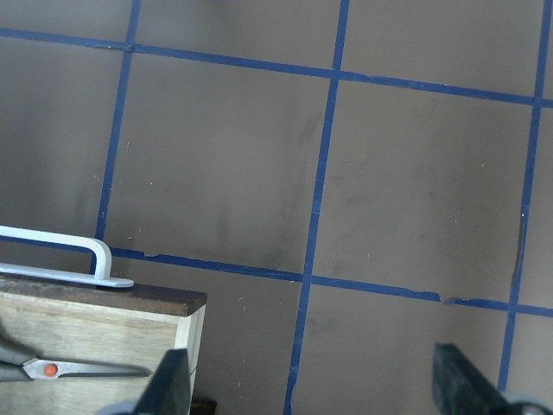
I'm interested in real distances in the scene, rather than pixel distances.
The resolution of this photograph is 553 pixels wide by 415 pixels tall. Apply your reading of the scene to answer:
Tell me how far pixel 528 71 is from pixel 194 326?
1.495ft

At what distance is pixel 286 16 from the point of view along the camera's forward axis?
1.513 ft

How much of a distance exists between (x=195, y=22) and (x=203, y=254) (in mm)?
268

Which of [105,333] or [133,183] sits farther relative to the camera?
[133,183]

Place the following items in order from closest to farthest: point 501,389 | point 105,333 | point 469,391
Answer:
point 469,391
point 105,333
point 501,389

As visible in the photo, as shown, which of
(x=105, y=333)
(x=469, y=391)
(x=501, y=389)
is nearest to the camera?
(x=469, y=391)

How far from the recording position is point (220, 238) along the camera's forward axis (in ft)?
1.51

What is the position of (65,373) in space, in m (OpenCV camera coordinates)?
(-0.176, 0.137, 0.331)

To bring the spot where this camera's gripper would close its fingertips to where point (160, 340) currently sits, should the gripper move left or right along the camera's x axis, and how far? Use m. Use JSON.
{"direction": "left", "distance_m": 0.111}

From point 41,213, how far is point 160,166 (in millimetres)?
148

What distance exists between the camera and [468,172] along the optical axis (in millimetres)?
458

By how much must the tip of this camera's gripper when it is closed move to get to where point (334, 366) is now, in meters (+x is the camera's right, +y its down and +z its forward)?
(0.053, 0.121, 0.296)

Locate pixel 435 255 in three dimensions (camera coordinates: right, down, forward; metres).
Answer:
(0.180, 0.053, 0.457)

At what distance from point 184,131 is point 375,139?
0.22 meters

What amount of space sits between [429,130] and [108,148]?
368 mm

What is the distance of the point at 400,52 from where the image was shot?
1.508ft

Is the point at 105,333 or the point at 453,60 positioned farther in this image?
the point at 453,60

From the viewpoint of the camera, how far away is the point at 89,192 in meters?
0.46

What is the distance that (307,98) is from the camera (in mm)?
460

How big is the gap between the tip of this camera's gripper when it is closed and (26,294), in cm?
21.9

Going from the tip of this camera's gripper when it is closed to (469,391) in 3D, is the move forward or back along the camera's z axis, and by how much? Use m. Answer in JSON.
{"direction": "back", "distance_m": 0.043}

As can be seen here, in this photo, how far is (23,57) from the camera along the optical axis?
18.23 inches

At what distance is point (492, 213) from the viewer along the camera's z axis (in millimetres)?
457

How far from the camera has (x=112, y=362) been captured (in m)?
0.34

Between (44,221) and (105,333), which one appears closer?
(105,333)

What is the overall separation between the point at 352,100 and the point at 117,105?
0.27m

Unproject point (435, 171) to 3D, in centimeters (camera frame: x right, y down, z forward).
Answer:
(18.1, -4.3, 45.8)
